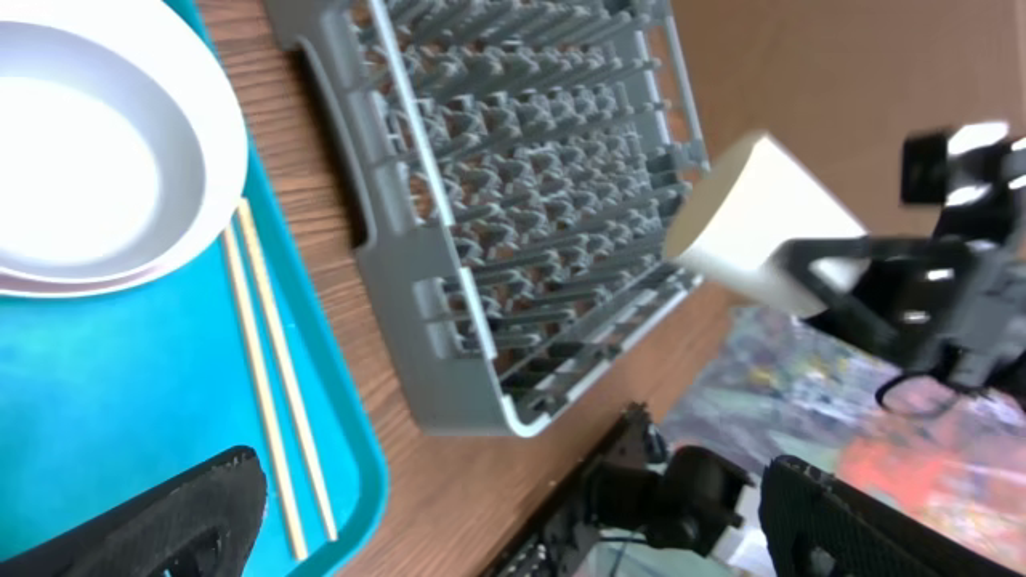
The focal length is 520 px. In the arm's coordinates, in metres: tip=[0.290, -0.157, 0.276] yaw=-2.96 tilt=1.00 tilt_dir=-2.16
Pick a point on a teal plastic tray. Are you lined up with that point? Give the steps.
Teal plastic tray: at (130, 398)
Going straight down, the gripper lands at: (128, 415)
Gap right in the image ≈ 0.000 m
Gap up in the image ≈ 0.009 m
Image right, in the arm's axes = (cos(yaw), sin(yaw)) = (cos(-2.96), sin(-2.96)) = (-0.984, -0.181)
Image up, in the arm's axes = (-sin(yaw), cos(yaw)) = (0.181, -0.984)
Move = gap right × image right + gap up × image up = 0.000 × (-0.984, -0.181) + 0.009 × (0.181, -0.984) = (0.002, -0.009) m
Goal = tip + move = (0.290, -0.157) + (0.002, -0.009) = (0.292, -0.166) m
Distance to move = √(0.002² + (-0.009)²) = 0.009 m
Lined up (within 0.02 m)? 0.009 < 0.02, so yes
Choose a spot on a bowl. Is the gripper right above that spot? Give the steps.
Bowl: at (122, 127)
Going straight down, the gripper lands at: (128, 415)
Gap right in the image ≈ -0.025 m
Gap up in the image ≈ 0.158 m
Image right, in the arm's axes = (cos(yaw), sin(yaw)) = (cos(-2.96), sin(-2.96)) = (-0.984, -0.181)
Image up, in the arm's axes = (-sin(yaw), cos(yaw)) = (0.181, -0.984)
Move = gap right × image right + gap up × image up = -0.025 × (-0.984, -0.181) + 0.158 × (0.181, -0.984) = (0.053, -0.151) m
Goal = tip + move = (0.290, -0.157) + (0.053, -0.151) = (0.343, -0.308) m
Distance to move = √(0.053² + (-0.151)²) = 0.160 m
Lined up (within 0.02 m)? 0.160 ≥ 0.02, so no
